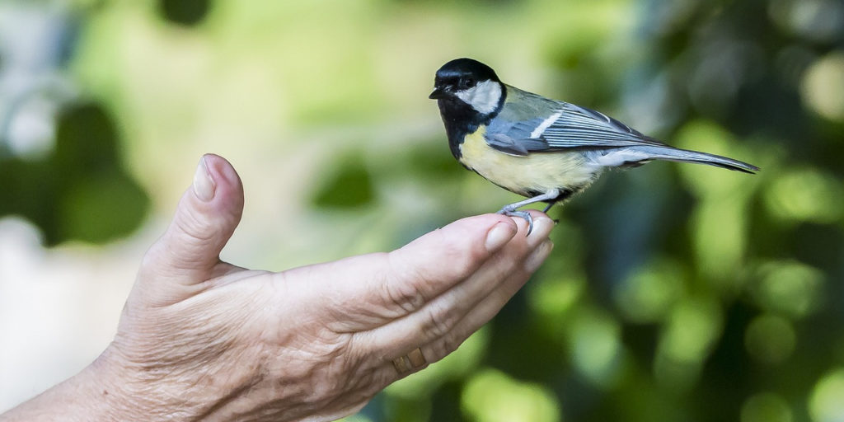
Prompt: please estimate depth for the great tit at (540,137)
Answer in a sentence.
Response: By my estimate, the great tit at (540,137) is 41.3 centimetres from the camera.

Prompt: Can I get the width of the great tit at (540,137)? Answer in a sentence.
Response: The physical width of the great tit at (540,137) comes out to 4.6 centimetres.

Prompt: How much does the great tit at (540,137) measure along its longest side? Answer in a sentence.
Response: End to end, the great tit at (540,137) spans about 12.8 centimetres.

